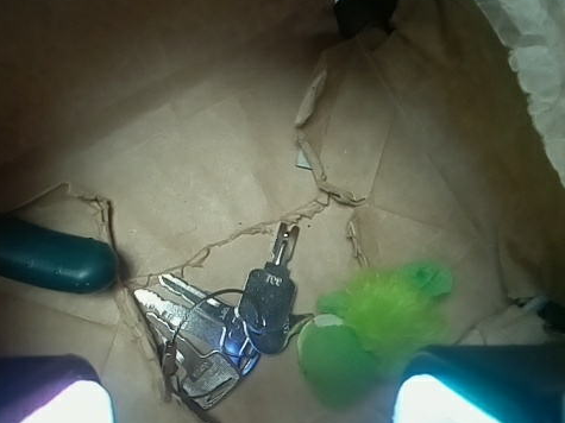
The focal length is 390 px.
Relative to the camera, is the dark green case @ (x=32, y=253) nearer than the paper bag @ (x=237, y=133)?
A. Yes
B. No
A.
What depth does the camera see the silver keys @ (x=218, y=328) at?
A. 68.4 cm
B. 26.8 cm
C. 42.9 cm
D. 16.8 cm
D.
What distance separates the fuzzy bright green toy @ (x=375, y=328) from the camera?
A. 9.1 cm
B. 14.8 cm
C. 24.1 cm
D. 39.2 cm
B.
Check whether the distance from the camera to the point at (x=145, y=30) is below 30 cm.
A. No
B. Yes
B.
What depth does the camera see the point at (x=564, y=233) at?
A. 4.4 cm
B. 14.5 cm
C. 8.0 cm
B.
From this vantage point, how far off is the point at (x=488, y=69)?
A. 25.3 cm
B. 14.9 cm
B.
